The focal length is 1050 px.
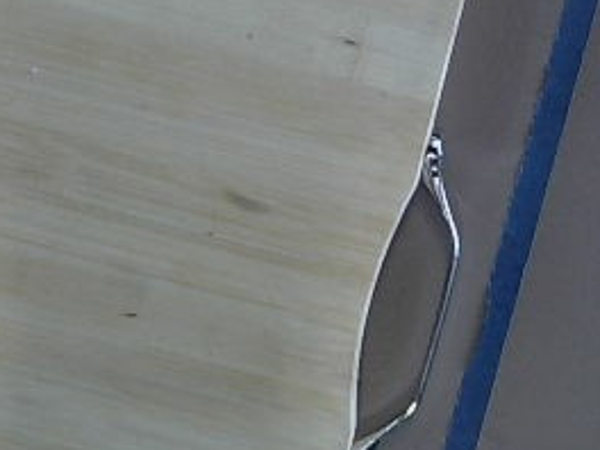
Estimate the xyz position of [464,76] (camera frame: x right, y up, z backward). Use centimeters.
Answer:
(5.2, 4.7, -32.7)

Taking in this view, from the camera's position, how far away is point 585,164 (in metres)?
0.33

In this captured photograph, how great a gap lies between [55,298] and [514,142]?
5.99 inches

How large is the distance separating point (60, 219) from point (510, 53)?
150 mm

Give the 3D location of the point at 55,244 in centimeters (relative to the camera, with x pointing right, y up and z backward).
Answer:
(-7.5, -0.6, -34.0)

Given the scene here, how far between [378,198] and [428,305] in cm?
4.0

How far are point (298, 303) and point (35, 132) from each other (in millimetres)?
97

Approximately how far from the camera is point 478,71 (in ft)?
1.07

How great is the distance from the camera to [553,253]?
0.33 m

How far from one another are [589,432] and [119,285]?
6.18 inches

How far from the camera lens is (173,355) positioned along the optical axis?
0.34 meters

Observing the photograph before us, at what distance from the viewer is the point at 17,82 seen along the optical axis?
13.23 inches

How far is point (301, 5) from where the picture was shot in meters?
0.32

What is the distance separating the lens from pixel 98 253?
339 mm

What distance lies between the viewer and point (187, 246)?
0.33m

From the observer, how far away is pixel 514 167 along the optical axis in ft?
1.08

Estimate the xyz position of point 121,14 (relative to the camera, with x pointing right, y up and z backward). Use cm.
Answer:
(-5.4, 6.5, -32.9)

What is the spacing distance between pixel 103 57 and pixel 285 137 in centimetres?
6.1
